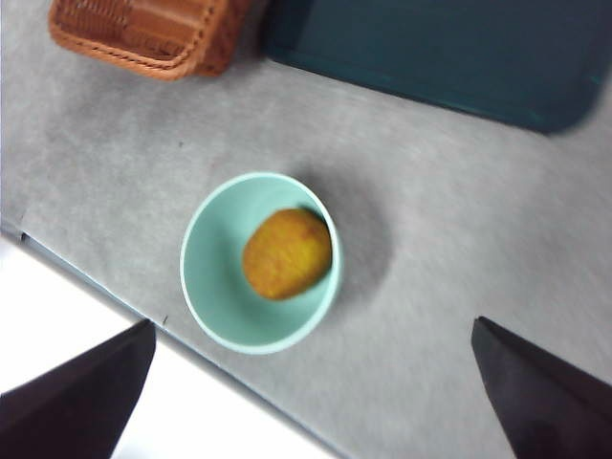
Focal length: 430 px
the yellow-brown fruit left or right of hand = left
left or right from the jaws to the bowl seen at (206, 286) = left
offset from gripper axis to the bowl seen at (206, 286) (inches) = 3.1 to the left, 3.3 down
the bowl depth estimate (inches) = 12.5
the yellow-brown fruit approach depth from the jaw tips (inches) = 6.4
